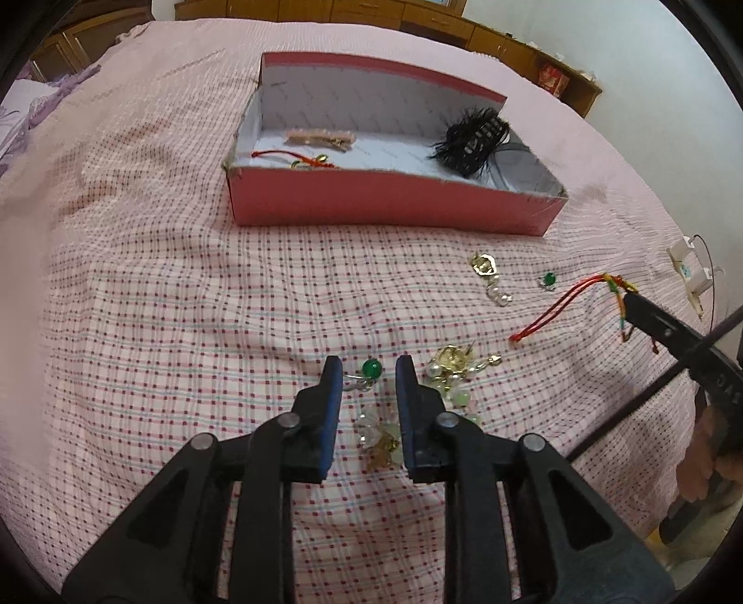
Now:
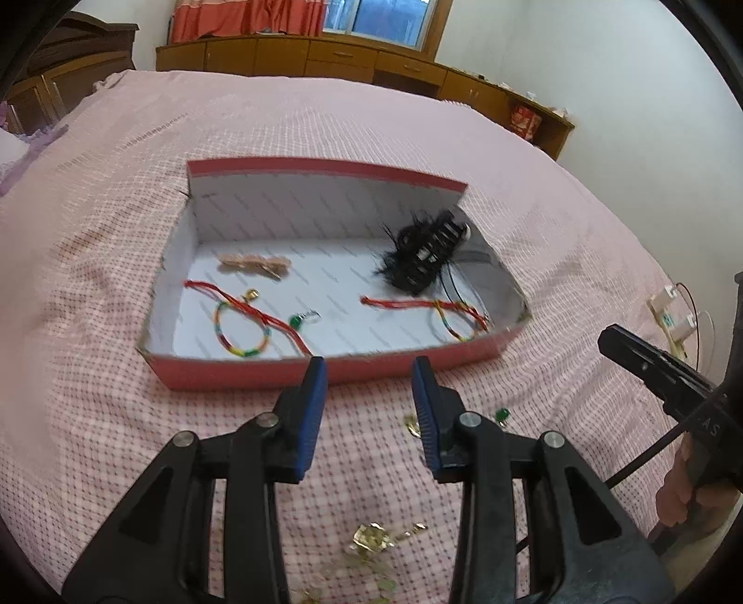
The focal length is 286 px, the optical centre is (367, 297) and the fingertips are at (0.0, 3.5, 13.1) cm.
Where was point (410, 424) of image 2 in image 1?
[474, 264]
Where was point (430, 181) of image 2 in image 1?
[475, 91]
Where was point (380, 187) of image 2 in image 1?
[432, 91]
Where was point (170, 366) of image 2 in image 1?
[253, 182]
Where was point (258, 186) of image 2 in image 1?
[324, 79]
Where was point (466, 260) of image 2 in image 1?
[507, 159]
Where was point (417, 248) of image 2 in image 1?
[465, 143]
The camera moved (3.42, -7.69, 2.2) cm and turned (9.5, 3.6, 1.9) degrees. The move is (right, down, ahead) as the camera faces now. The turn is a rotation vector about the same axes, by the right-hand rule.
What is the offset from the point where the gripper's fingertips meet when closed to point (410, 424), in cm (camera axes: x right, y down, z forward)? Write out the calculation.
Match in image 1: (474, 264)
Lens distortion: too large to triangulate
Estimated depth ≈ 17.4 cm
Right of the camera ≈ 2.9 cm
Down from the camera ≈ 8.4 cm
From the fingertips = (right, down, depth) - fingertips = (2.9, 8.4, 17.4) - (0.0, 3.5, 13.1) = (2.9, 4.9, 4.3) cm
If I closed now, would that point be between the fingertips? no
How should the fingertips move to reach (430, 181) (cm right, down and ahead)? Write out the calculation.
Match in image 1: (475, 91)
Lens distortion: too large to triangulate
Estimated depth ≈ 25.9 cm
Right of the camera ≈ 6.2 cm
Down from the camera ≈ -11.3 cm
From the fingertips = (right, down, depth) - fingertips = (6.2, -11.3, 25.9) - (0.0, 3.5, 13.1) = (6.2, -14.8, 12.8) cm
If I closed now, would that point be between the fingertips? no
